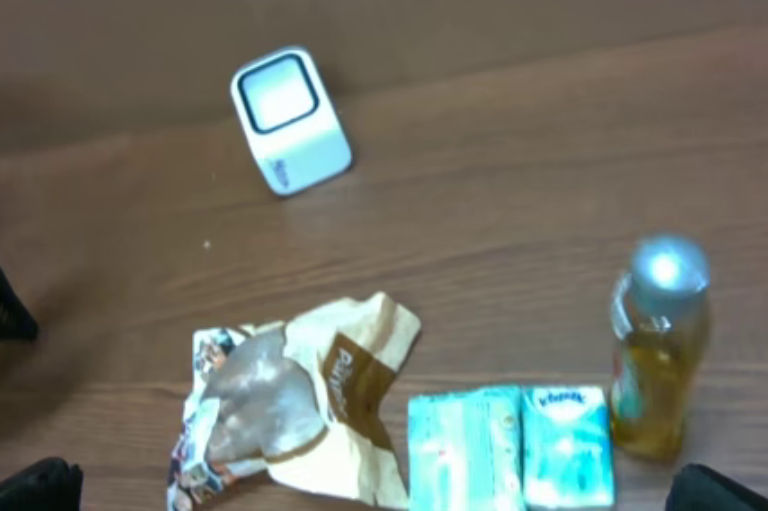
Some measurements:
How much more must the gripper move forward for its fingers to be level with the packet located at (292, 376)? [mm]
around 262 mm
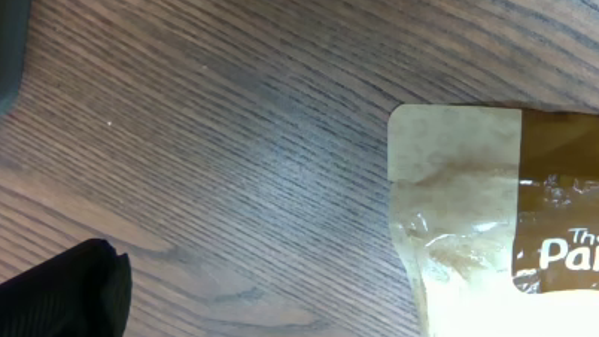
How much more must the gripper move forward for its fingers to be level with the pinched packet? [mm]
around 53 mm
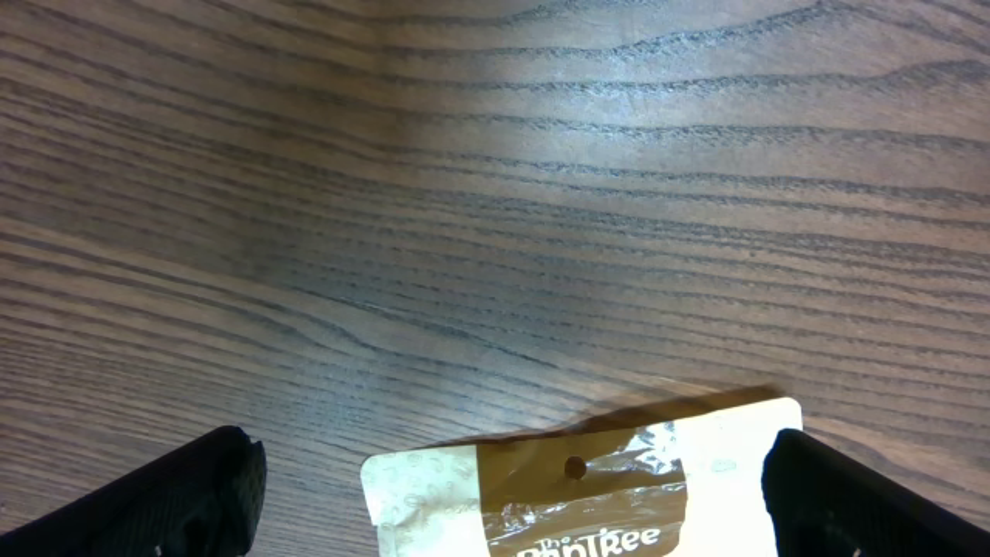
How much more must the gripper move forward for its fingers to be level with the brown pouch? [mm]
around 51 mm
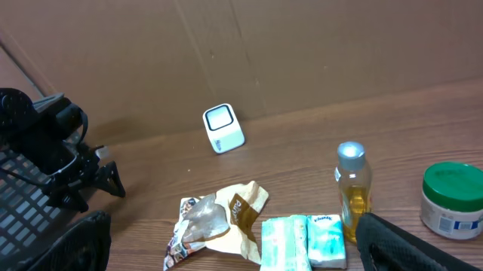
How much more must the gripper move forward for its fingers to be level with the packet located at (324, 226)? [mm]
around 210 mm
